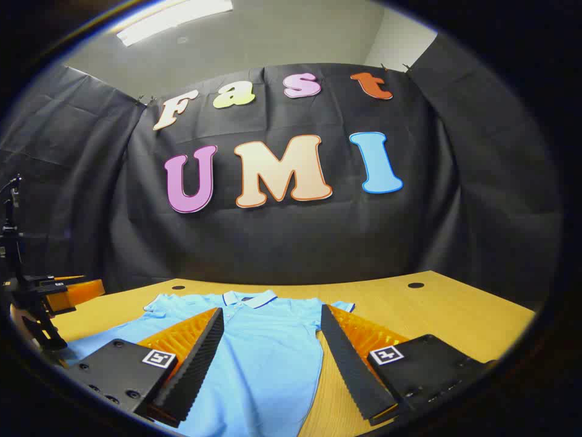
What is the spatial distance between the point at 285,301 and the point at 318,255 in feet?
0.780

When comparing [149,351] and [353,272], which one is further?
[353,272]

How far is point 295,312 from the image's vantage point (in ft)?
1.385

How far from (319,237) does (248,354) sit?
0.498 meters

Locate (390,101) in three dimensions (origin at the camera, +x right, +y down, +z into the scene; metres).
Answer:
(0.519, -0.671, 0.710)

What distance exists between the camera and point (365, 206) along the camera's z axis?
66.4 cm

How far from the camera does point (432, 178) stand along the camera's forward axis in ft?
2.126

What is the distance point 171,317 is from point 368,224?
685 mm

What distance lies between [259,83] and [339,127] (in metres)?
0.542

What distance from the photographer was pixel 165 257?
28.11 inches

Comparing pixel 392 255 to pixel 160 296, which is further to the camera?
pixel 392 255

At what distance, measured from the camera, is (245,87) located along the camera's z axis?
801mm

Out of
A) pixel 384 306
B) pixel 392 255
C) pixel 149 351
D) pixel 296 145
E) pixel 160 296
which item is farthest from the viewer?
pixel 296 145

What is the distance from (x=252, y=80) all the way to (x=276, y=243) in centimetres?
99.9

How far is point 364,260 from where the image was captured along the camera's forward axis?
0.652 metres

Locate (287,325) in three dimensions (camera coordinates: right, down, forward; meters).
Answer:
(-0.002, 0.246, 0.342)

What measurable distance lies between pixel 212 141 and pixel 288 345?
89.0cm

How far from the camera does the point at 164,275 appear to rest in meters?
0.703

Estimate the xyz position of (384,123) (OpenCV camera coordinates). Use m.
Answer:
(0.430, -0.480, 0.698)

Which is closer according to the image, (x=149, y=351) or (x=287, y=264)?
(x=149, y=351)

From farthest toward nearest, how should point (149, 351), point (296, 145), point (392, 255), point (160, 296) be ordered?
point (296, 145) > point (392, 255) > point (160, 296) > point (149, 351)

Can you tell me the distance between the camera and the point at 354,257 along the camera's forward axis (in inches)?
25.85

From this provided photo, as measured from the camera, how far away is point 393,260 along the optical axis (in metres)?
0.640
